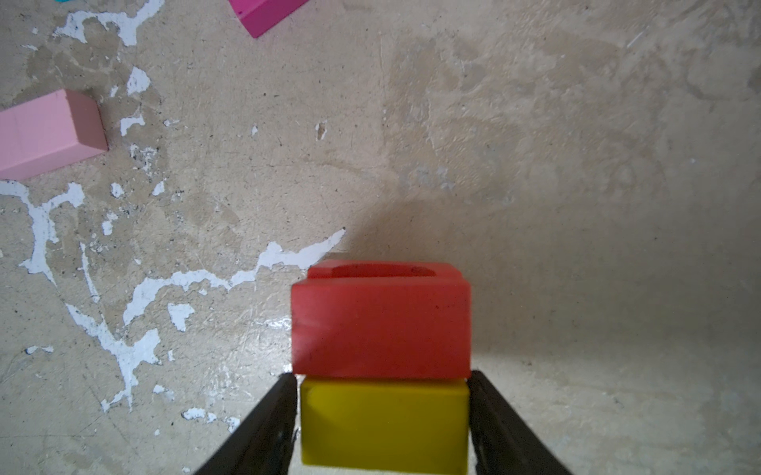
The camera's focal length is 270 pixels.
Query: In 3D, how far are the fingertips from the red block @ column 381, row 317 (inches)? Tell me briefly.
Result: Around 1.0 inches to the red block @ column 381, row 317.
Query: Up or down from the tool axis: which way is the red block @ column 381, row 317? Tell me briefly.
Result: Move the gripper up.
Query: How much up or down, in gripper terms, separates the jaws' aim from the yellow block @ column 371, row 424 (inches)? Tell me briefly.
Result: I'd say 0.1 inches down.
